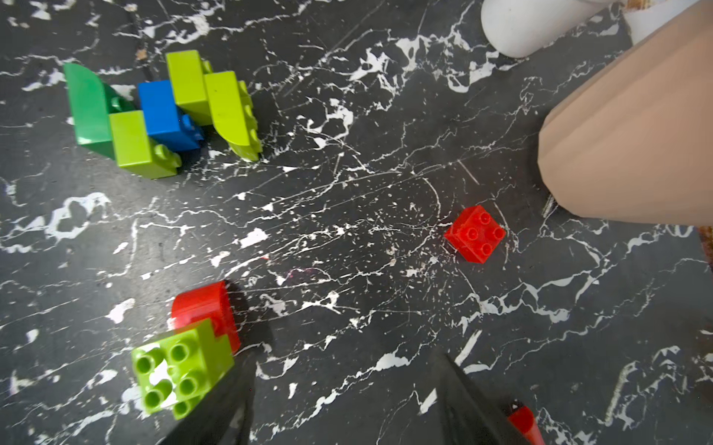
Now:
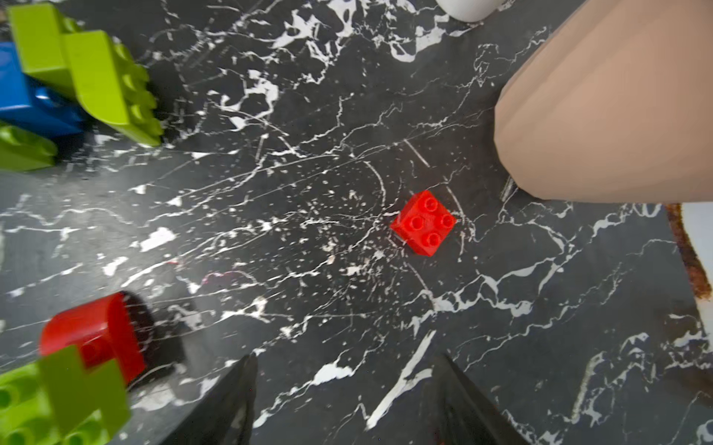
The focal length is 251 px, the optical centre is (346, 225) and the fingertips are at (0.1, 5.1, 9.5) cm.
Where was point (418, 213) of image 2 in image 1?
[473, 225]
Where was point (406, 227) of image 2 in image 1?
[462, 237]
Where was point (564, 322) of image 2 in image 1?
[598, 331]
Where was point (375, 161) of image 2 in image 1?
[432, 178]
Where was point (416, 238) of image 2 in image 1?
[470, 247]
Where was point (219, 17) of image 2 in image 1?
[308, 55]
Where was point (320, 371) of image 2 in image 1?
[381, 359]
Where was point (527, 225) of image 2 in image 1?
[566, 239]
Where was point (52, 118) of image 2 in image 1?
[187, 138]
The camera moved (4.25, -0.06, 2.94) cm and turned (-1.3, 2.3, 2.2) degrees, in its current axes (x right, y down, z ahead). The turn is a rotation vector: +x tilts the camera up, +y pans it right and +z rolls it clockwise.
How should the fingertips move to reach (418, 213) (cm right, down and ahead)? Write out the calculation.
Match in image 1: (473, 225)
Lens distortion: small
Corrected for the turn = (473, 225) rotated by (1.3, -2.3, -2.2) degrees = (460, 215)
Disparity in x = 460 - 418 = 42 px
Pixels from centre = 460 - 346 = 114 px
Depth = (focal length · move right - pixels from centre · move ahead) / disparity = (251 · 4.25 - 114 · 2.94) / 42 = (1066.75 - 335.16) / 42 = 731.59 / 42 = 17.4 cm
Right of the camera = (x - centre x) · depth / focal length = (418 - 346) · 17.4 / 251 = 5.0 cm
Down from the camera = (y - centre y) · depth / focal length = (213 - 225) · 17.4 / 251 = -0.8 cm
Offset = (right, down, depth) - fingertips = (5.0, -0.8, 17.4) - (0.1, 5.1, 9.5) = (4.9, -5.9, 7.9) cm
Would the fingertips close on that exact spot? no
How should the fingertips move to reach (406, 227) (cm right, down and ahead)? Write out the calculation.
Match in image 1: (462, 237)
Lens distortion: small
Corrected for the turn = (462, 237) rotated by (1.3, -2.3, -2.2) degrees = (450, 227)
Disparity in x = 450 - 406 = 44 px
Pixels from centre = 450 - 346 = 104 px
Depth = (focal length · move right - pixels from centre · move ahead) / disparity = (251 · 4.25 - 104 · 2.94) / 44 = (1066.75 - 305.76) / 44 = 760.99 / 44 = 17.3 cm
Right of the camera = (x - centre x) · depth / focal length = (406 - 346) · 17.3 / 251 = 4.1 cm
Down from the camera = (y - centre y) · depth / focal length = (227 - 225) · 17.3 / 251 = 0.1 cm
Offset = (right, down, depth) - fingertips = (4.1, 0.1, 17.3) - (0.1, 5.1, 9.5) = (4.0, -5.0, 7.8) cm
Would the fingertips close on that exact spot? no
